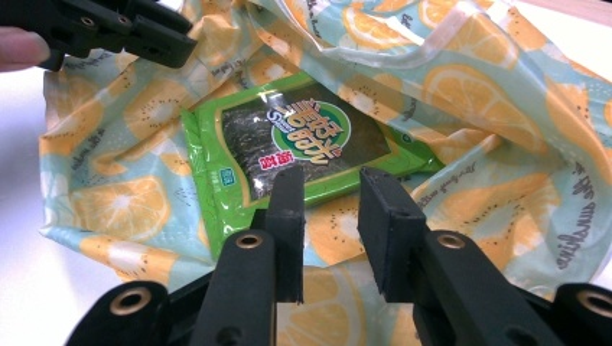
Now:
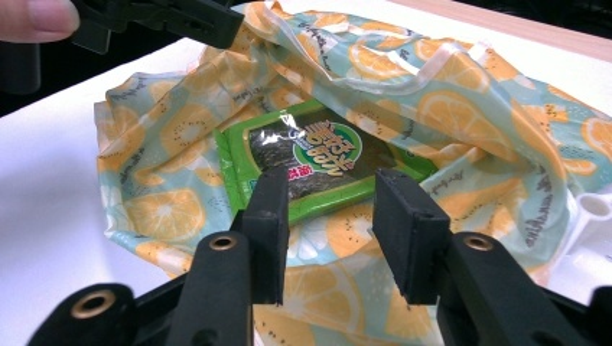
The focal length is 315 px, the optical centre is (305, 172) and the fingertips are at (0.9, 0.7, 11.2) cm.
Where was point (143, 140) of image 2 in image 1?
[102, 119]
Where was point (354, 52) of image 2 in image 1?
[349, 16]
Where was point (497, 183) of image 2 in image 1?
[515, 178]
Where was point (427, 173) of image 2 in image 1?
[425, 162]
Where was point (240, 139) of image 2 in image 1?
[211, 120]
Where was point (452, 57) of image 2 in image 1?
[470, 21]
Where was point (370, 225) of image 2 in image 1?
[356, 223]
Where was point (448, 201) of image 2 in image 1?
[456, 199]
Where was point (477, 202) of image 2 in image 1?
[491, 201]
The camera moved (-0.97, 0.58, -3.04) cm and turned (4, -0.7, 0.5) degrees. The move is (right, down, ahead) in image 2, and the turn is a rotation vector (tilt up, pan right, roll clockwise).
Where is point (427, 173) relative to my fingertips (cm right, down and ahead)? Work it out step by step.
In image 1: (425, 162)
Lens distortion: small
With the camera's turn undone = (425, 162) rotated by (-4, 0.7, -0.5) degrees = (429, 183)
Disparity in y = 183 − 173 = 10 px
Pixels from centre = 183 − 172 = 11 px
Depth = (focal length × move down − pixels from centre × move ahead) ÷ disparity = (315 × 0.58 − 11 × (-3.04)) ÷ 10 = (182.7 − (-33.44)) ÷ 10 = 216.14 ÷ 10 = 21.6 cm
Right of the camera = (x − centre x) × depth ÷ focal length = (427 − 305) × 21.6 ÷ 315 = 8.4 cm
Down from the camera = (y − centre y) × depth ÷ focal length = (173 − 172) × 21.6 ÷ 315 = 0.1 cm
Offset = (right, down, depth) − fingertips = (8.4, 0.1, 21.6) − (0.9, 0.7, 11.2) = (7.5, -0.6, 10.4) cm
Would the fingertips close on that exact spot? no
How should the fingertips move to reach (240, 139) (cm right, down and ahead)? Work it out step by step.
In image 1: (211, 120)
Lens distortion: small
With the camera's turn undone = (211, 120) rotated by (-4, 0.7, -0.5) degrees = (216, 143)
Disparity in x = 216 − 240 = -24 px
Pixels from centre = 216 − 305 = -89 px
Depth = (focal length × move right − pixels from centre × move ahead) ÷ disparity = (315 × (-0.97) − (-89) × (-3.04)) ÷ (-24) = (-305.55 − 270.56) ÷ (-24) = -576.11 ÷ (-24) = 24.0 cm
Right of the camera = (x − centre x) × depth ÷ focal length = (240 − 305) × 24.0 ÷ 315 = -5.0 cm
Down from the camera = (y − centre y) × depth ÷ focal length = (139 − 172) × 24.0 ÷ 315 = -2.5 cm
Offset = (right, down, depth) − fingertips = (-5.0, -2.5, 24.0) − (0.9, 0.7, 11.2) = (-5.9, -3.2, 12.8) cm
Would the fingertips close on that exact spot? no
